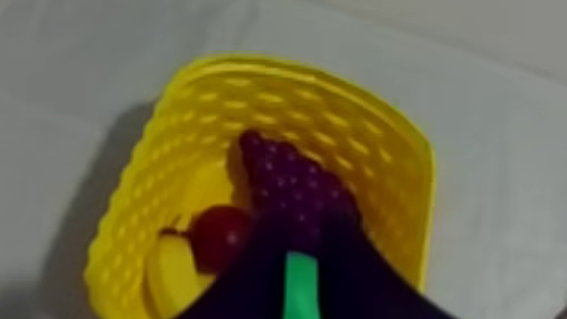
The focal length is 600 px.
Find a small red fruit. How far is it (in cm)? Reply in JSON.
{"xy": [218, 236], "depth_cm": 41.3}
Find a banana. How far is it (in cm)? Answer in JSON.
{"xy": [169, 278], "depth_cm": 39.1}
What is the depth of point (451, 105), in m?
0.59
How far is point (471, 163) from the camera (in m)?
0.55
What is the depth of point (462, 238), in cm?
49.7
